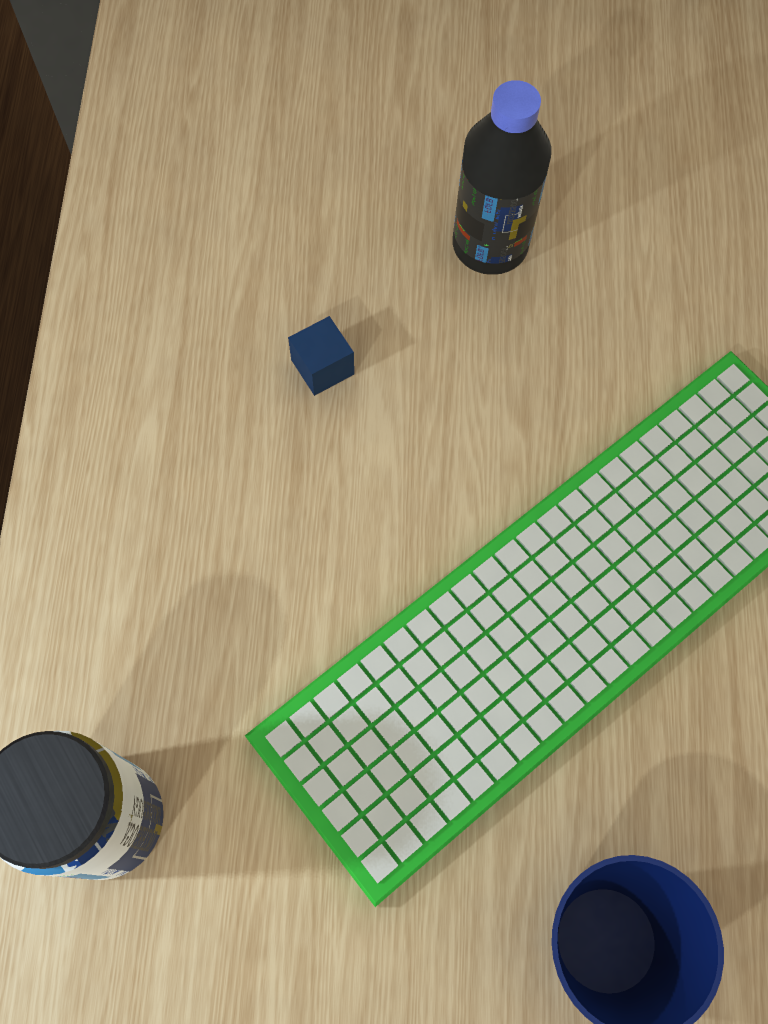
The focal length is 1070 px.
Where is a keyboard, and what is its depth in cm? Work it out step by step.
Position in the image: (530, 635)
Opposite edges: (489, 543), (613, 700)
Apparent size = √((613 - 489)² + (700 - 543)²) = 200 px
True size ≈ 12.9 cm
Distance = focal length · true size / apparent size = 1070 · 12.9 / 200 = 69.0 cm
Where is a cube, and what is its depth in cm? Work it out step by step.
Position in the image: (321, 355)
Opposite edges: (307, 328), (337, 383)
Apparent size = √((337 - 307)² + (383 - 328)²) = 63 px
True size ≈ 4.5 cm
Distance = focal length · true size / apparent size = 1070 · 4.5 / 63 = 76.4 cm
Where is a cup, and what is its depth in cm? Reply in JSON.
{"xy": [637, 944], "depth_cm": 63.6}
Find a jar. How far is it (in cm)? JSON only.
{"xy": [75, 808], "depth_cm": 52.7}
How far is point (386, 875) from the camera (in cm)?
63.5
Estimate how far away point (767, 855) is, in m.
0.659
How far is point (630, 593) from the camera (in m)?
0.698
